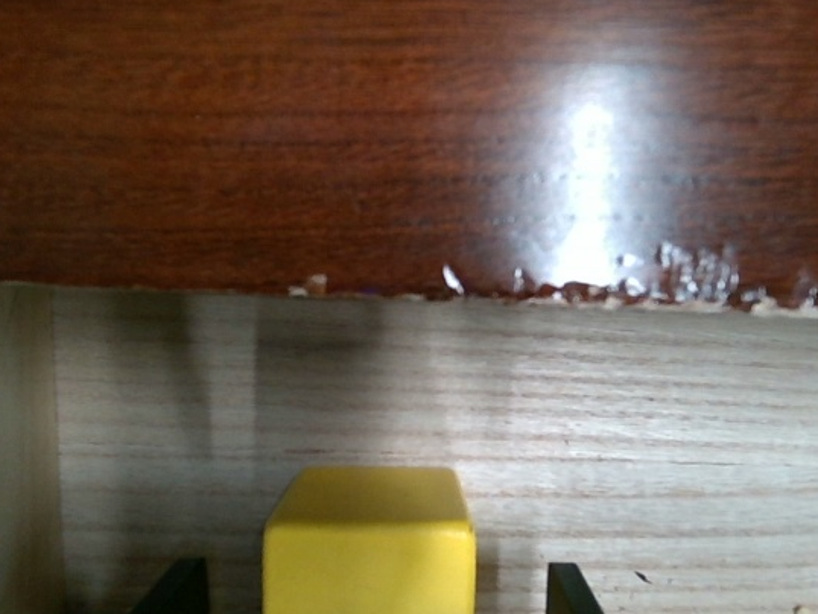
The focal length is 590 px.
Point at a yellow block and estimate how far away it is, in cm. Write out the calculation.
Location: (368, 547)
Edges: (263, 593), (473, 593)
Size in pixels = 473 - 263 = 210 px
Physical size: about 4.8 cm
Distance from the camera = focal length * physical size / size in pixels = 590 * 4.8 / 210 = 13.5 cm
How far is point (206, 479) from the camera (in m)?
0.178
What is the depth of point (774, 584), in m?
0.187
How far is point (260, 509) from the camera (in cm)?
17.9
